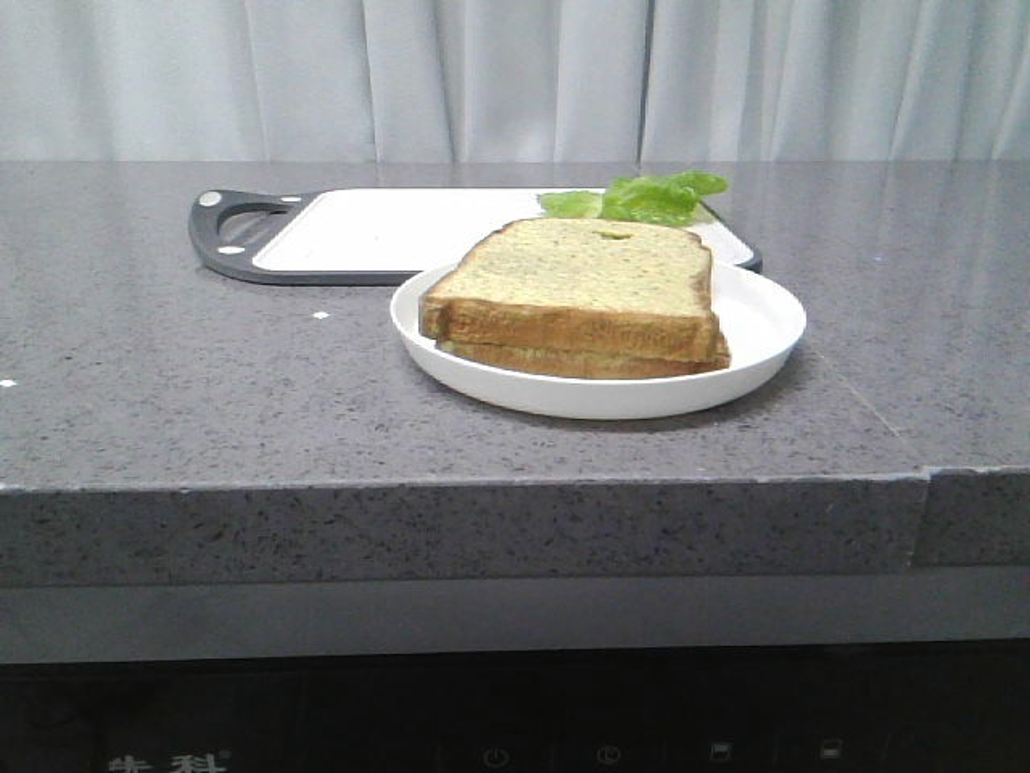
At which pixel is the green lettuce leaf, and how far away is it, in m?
(667, 195), 0.542 m
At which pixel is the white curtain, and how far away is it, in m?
(82, 81), 0.816 m
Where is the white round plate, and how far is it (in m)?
(755, 314), 0.383 m
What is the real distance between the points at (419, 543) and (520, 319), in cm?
9.2
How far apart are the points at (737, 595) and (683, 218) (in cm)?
30.8
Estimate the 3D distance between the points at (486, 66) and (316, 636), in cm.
65.3
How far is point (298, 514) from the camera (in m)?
0.26
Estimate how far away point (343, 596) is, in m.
0.30
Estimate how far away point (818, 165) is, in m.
0.86
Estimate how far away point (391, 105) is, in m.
0.81
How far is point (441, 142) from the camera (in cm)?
83.9
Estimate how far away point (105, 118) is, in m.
0.83
